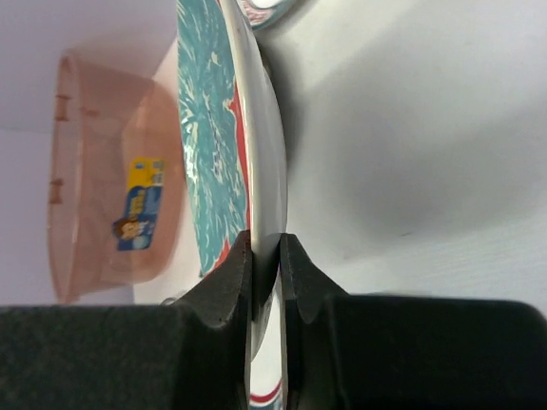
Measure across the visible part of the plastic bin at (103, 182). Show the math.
Real size ≈ 34.6 cm
Edge pixels: (110, 288), (125, 71)
Apparent size = √((125 - 110)² + (288 - 71)²) = 218 px
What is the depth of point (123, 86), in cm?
57.2
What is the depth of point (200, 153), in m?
0.266
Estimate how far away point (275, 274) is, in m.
0.131
